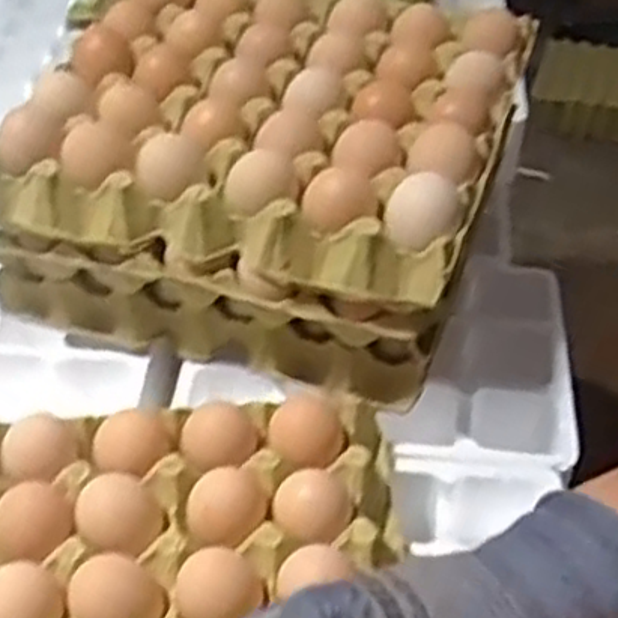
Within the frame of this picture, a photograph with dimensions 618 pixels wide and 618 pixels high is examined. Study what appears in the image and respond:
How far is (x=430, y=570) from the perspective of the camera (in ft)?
1.07

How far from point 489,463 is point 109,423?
22.1 centimetres

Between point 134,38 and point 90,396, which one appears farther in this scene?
point 134,38

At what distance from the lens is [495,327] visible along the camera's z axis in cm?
66.6

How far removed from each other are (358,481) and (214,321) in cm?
16.7

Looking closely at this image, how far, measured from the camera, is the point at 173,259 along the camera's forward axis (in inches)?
22.65

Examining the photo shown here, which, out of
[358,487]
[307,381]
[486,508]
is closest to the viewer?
[358,487]

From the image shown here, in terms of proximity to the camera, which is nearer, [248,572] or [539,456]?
[248,572]

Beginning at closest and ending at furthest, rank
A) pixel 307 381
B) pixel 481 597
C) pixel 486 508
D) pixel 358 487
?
pixel 481 597
pixel 358 487
pixel 486 508
pixel 307 381

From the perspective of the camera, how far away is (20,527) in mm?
489

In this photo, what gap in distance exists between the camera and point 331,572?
0.46 m

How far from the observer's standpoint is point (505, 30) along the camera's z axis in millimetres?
696

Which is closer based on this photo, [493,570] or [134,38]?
[493,570]

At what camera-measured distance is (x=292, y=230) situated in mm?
549

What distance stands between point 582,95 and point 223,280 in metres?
2.43

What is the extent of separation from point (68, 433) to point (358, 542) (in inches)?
6.89

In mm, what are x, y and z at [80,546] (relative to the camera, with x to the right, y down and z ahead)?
(-115, 119, 475)

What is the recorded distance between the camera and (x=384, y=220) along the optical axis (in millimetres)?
547

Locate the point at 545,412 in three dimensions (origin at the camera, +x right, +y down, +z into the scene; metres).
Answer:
(0.145, 0.064, 0.606)

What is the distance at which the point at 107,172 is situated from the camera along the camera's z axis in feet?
1.92

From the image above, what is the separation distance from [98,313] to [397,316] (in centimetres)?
21.3

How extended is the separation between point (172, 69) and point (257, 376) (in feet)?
0.71

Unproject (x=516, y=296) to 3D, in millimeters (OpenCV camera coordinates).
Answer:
(140, -7, 676)
